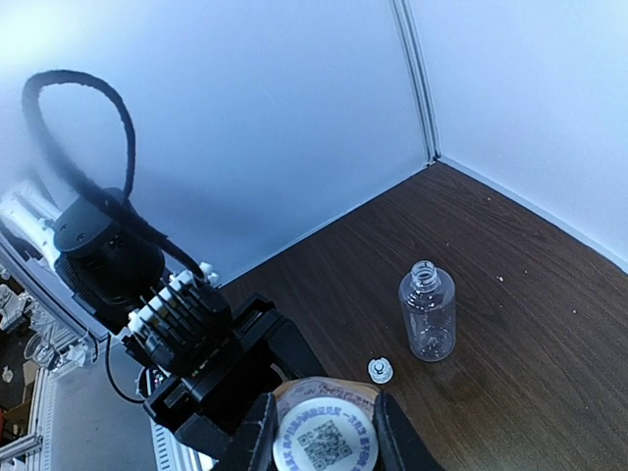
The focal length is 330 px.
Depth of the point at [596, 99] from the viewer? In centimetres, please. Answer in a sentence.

That's 34.8 centimeters.

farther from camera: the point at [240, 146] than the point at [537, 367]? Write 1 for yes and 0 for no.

1

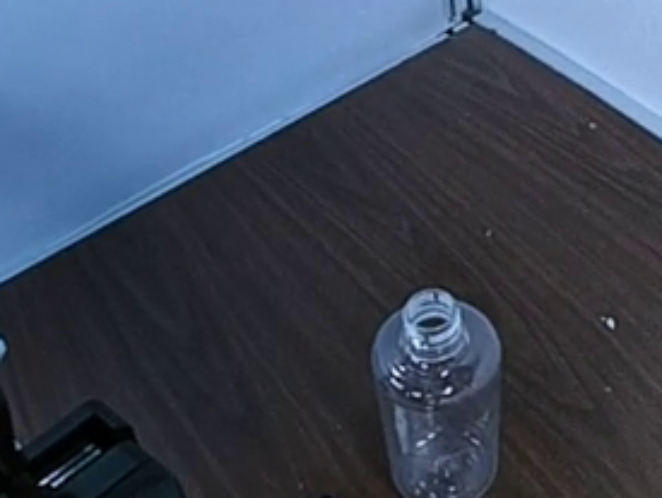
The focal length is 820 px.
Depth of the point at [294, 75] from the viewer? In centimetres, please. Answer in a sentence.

That's 82.4 centimeters.

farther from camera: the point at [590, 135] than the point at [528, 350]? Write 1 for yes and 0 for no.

1

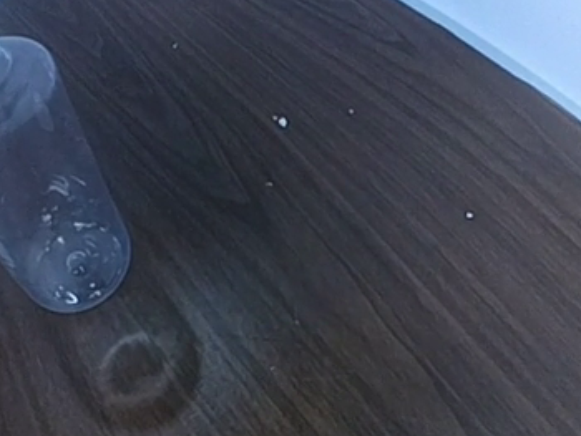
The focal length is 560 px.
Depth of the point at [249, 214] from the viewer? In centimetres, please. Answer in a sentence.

That's 33.3 centimeters.

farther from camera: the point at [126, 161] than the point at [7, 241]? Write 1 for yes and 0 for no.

1

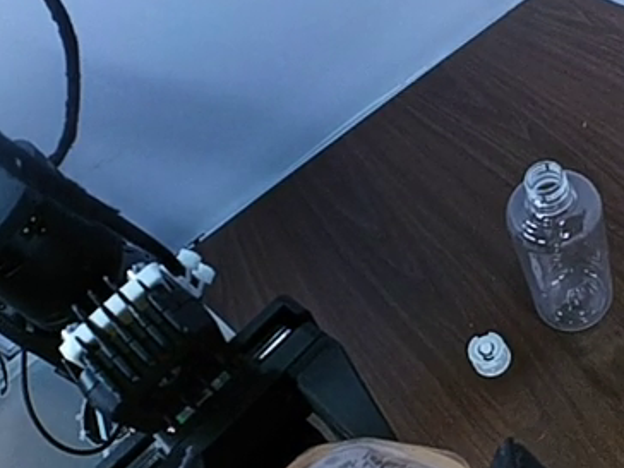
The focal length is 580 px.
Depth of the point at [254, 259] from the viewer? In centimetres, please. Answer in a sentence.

That's 68.1 centimeters.

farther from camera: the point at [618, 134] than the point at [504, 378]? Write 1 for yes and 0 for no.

1

